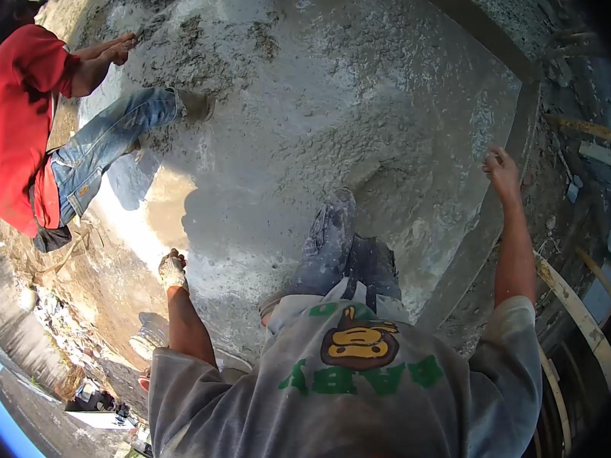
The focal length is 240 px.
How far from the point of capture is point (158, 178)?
117.0cm

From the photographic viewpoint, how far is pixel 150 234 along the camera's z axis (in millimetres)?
1375

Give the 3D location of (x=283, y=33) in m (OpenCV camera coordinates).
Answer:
(-0.078, -0.832, 0.745)

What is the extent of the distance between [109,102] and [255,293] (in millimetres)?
1711

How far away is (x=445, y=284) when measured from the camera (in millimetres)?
1114

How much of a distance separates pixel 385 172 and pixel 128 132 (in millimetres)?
1006

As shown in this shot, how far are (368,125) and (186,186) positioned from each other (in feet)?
3.206

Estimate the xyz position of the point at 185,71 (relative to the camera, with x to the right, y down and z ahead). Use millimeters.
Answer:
(-536, -721, 791)

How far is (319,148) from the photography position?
101.2cm

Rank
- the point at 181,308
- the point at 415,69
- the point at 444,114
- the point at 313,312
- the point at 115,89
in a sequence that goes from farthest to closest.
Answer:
the point at 115,89 → the point at 444,114 → the point at 415,69 → the point at 181,308 → the point at 313,312

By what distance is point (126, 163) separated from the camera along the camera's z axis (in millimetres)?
1157

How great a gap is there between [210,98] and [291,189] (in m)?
0.595

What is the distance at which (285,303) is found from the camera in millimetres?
498

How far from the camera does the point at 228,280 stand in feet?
4.586

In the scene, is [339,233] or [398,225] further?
[398,225]

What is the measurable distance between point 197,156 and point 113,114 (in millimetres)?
652

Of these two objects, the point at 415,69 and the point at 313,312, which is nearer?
the point at 313,312

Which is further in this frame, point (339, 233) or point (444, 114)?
point (444, 114)

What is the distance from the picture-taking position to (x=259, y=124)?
986 millimetres

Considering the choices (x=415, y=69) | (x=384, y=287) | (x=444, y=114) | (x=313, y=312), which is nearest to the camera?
(x=313, y=312)

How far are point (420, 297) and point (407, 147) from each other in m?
0.891

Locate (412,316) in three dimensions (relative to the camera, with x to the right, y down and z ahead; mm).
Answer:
(700, 566, 1343)

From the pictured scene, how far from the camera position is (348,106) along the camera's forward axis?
900 mm
